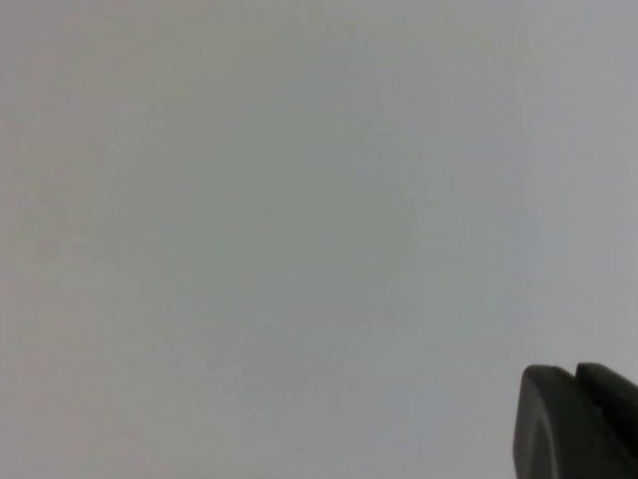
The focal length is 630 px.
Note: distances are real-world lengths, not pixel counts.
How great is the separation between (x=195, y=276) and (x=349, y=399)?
127 millimetres

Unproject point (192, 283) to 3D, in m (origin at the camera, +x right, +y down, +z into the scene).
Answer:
(-0.081, 0.028, 0.405)

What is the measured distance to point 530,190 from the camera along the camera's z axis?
0.395 metres

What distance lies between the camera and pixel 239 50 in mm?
388

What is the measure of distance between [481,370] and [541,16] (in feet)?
0.723

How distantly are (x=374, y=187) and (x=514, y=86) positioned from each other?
103 millimetres

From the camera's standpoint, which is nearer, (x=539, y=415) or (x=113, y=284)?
(x=539, y=415)

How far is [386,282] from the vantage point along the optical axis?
402 mm

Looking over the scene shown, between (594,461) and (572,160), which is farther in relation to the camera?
(572,160)

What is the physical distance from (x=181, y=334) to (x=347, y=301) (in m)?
0.109

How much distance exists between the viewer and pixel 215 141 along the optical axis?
1.290ft

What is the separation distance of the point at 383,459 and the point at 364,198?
0.560 feet

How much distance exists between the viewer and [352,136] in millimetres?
391

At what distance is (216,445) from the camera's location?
1.368 feet

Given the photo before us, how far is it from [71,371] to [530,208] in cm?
31.0

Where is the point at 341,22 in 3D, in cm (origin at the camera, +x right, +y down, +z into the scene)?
(1.4, -13.0, 38.6)

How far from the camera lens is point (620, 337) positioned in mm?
404

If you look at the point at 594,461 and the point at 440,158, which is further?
the point at 440,158

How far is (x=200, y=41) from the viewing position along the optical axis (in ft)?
1.273

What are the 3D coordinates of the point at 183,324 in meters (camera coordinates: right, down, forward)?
(-0.087, 0.055, 0.408)

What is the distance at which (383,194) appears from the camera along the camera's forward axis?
1.295ft
